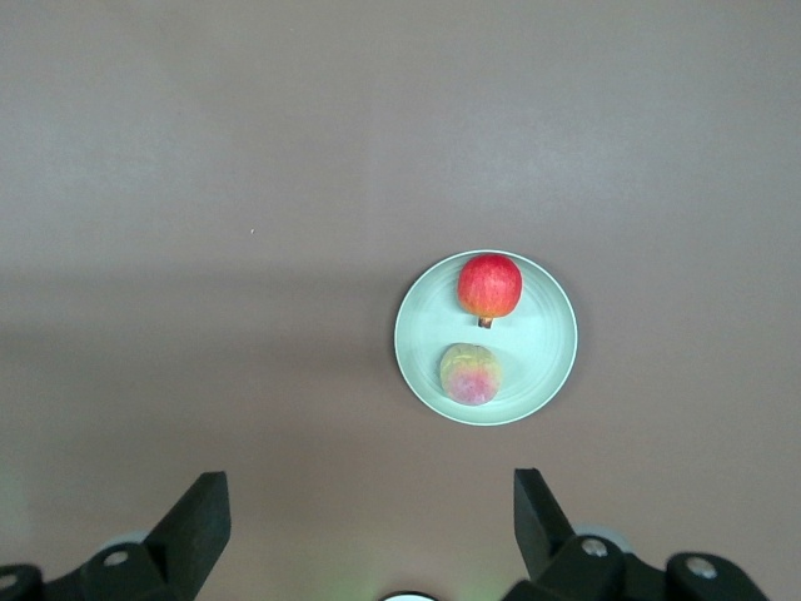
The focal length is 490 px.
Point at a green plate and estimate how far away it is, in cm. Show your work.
Position in the image: (532, 341)
Endpoints: (394, 338), (577, 338)
Apparent size = 577 − 394 = 183 px
Actual size ≈ 22.7 cm
Depth = focal length × actual size / apparent size = 490 × 22.7 / 183 = 60.8 cm
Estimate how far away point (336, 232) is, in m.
0.62
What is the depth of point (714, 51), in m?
0.54
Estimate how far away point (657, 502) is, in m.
0.64
